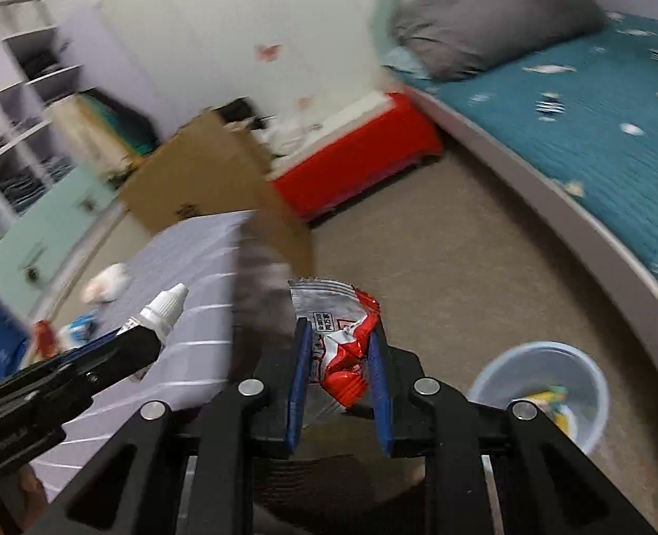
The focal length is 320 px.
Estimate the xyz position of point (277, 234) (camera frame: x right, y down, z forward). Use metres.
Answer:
(-0.206, -0.132, 1.278)

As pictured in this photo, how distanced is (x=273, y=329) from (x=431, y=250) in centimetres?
90.0

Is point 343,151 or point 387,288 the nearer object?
point 387,288

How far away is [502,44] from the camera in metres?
0.795

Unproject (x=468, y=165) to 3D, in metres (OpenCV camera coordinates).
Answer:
(0.635, -0.459, 1.320)

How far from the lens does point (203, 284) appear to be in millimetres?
272

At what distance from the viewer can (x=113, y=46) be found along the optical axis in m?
1.145

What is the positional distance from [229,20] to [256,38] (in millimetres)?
185

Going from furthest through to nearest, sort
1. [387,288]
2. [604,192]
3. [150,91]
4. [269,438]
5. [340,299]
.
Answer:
[150,91]
[387,288]
[604,192]
[340,299]
[269,438]

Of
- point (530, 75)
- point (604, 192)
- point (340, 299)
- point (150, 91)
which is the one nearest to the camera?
point (340, 299)

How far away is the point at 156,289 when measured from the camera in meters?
0.348

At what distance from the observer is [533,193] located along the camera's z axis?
0.600 m

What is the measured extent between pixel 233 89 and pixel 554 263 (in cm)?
166.7

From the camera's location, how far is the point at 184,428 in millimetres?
68

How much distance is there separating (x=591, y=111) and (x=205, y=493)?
0.861 m

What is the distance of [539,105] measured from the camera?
2.020 feet

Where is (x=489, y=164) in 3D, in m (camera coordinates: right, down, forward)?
(0.462, -0.293, 0.815)

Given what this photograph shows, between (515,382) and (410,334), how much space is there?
0.435 metres

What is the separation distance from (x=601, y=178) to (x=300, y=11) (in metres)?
1.544

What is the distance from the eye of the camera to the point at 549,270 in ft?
2.596

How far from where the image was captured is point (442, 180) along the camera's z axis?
4.452ft

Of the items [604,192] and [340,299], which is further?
[604,192]

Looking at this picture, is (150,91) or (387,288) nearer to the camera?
(387,288)
